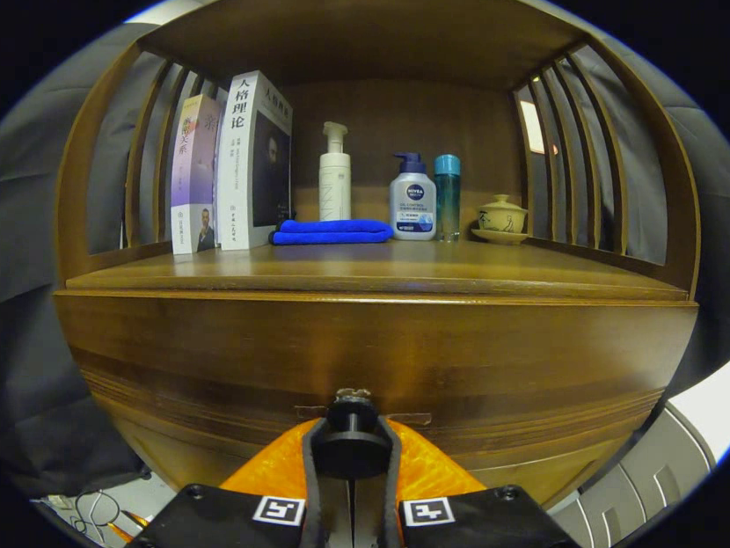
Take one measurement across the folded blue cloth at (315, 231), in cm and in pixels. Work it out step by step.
True span: about 13.4 cm
Endpoints: (272, 233), (391, 229)
Apparent span = sqrt((391 - 272)^2 + (233 - 229)^2) = 119 px
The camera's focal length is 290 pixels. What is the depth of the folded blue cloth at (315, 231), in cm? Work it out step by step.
Depth = focal length * true span / apparent span = 290 * 13.4 / 119 = 32.7 cm
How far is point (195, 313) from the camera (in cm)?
14.3
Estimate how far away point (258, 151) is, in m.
0.268
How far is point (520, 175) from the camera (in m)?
0.397
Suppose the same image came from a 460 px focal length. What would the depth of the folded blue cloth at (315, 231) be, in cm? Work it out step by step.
Depth = focal length * true span / apparent span = 460 * 13.4 / 119 = 51.8 cm
